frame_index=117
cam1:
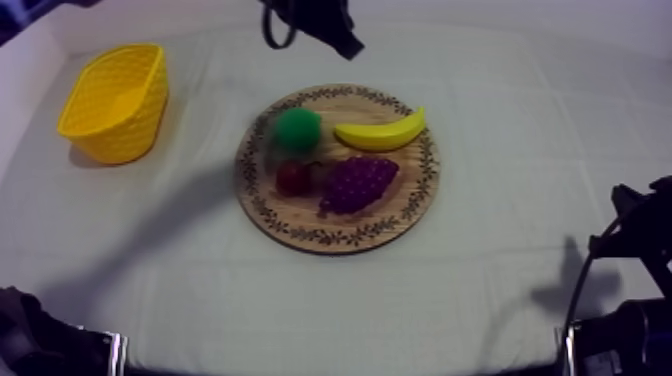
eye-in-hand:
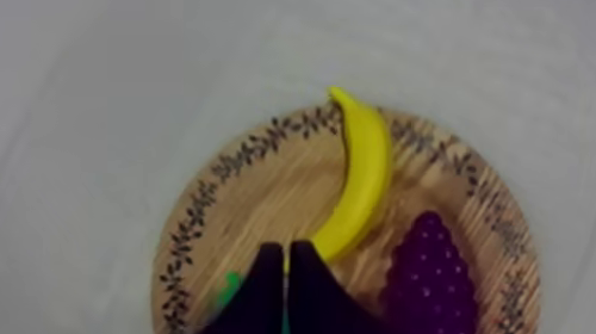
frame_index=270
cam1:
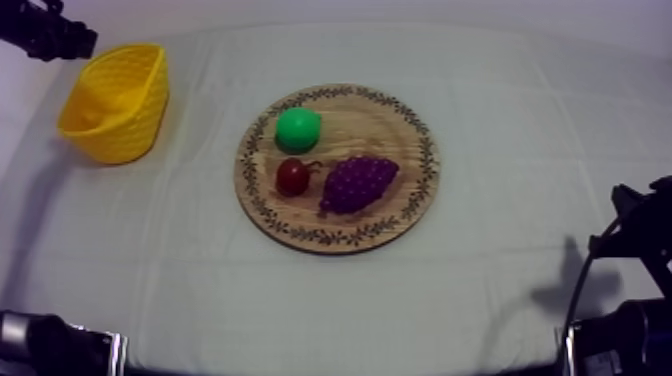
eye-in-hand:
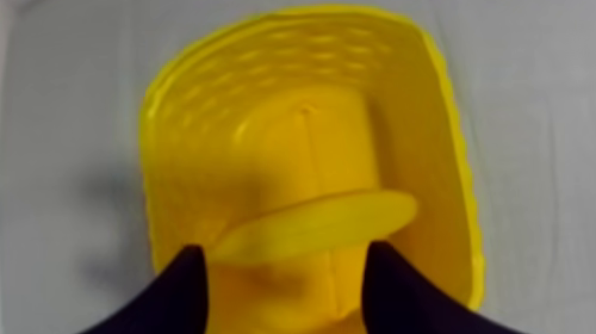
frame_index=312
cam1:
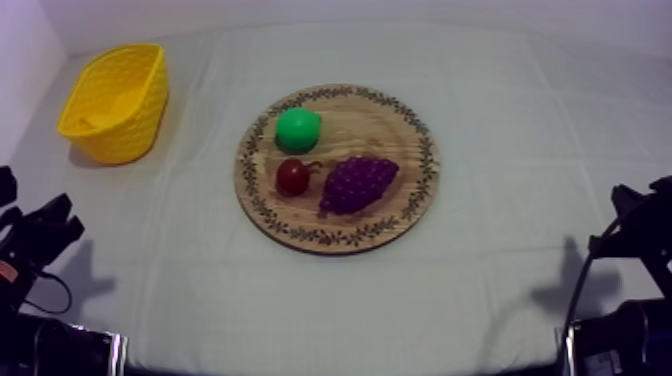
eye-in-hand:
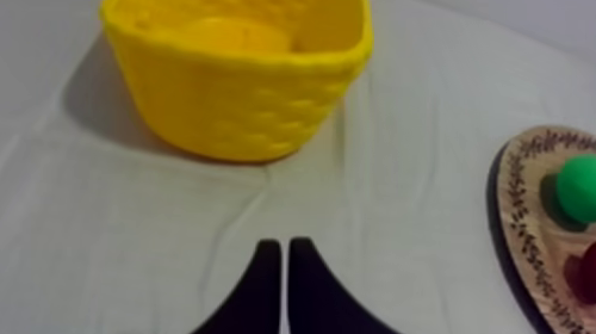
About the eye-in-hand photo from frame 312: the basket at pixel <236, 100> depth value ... 289 millimetres
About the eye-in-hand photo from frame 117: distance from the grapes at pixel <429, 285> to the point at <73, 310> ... 322 millimetres
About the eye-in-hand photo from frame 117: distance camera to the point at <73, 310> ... 388 millimetres
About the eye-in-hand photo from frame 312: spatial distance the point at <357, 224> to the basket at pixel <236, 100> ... 128 millimetres
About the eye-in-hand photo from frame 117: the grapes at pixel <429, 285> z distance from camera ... 318 millimetres
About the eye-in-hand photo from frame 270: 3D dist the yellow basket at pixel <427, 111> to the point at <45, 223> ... 364 millimetres
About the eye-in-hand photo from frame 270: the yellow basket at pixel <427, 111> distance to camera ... 262 millimetres
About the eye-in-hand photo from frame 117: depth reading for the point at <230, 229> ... 388 millimetres
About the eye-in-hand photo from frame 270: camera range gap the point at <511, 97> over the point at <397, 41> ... 85 millimetres
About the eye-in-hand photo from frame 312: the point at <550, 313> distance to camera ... 304 millimetres
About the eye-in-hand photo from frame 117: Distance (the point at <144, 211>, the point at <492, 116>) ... 330 millimetres
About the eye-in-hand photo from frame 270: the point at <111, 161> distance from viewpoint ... 401 millimetres
